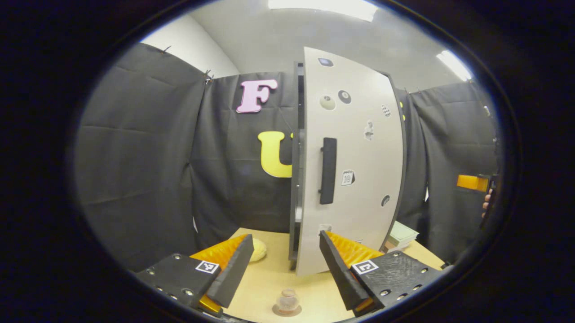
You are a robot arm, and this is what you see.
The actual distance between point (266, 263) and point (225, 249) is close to 25.1 inches.
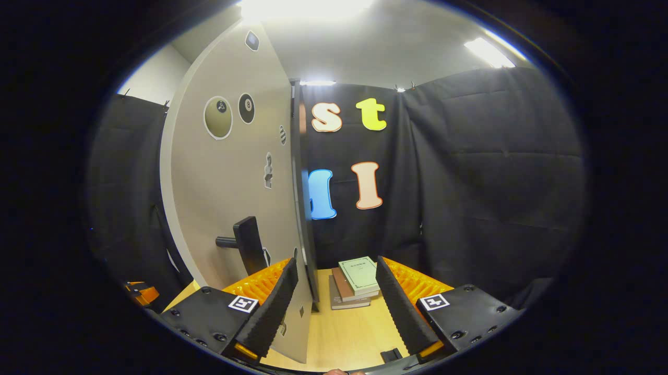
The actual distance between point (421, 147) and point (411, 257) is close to 30.8 inches.
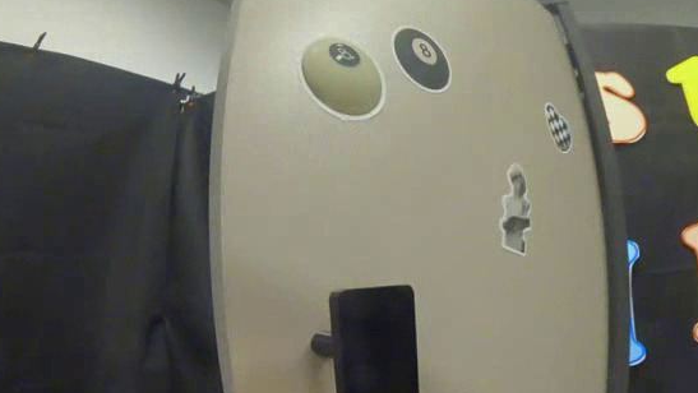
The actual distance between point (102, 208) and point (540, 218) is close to 46.1 inches.
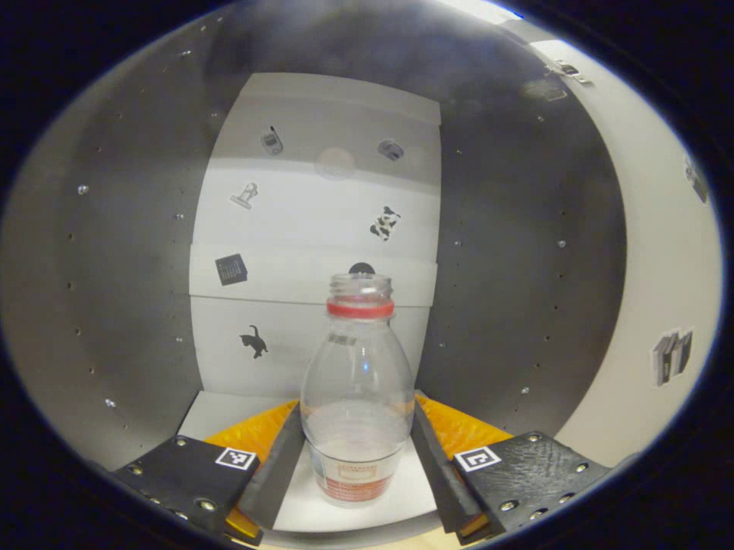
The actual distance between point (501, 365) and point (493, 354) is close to 0.8 inches.
